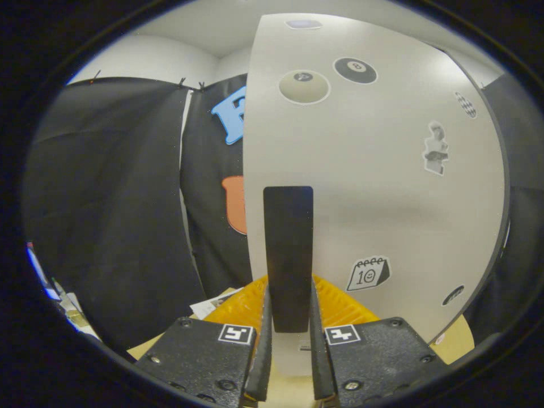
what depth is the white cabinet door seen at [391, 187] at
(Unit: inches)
5.9 in.

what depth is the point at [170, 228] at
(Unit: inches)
35.8 in.

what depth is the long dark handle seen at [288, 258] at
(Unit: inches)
5.2 in.

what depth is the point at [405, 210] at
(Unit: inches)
5.9 in.

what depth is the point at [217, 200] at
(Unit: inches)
37.0 in.

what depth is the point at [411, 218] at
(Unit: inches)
5.9 in.

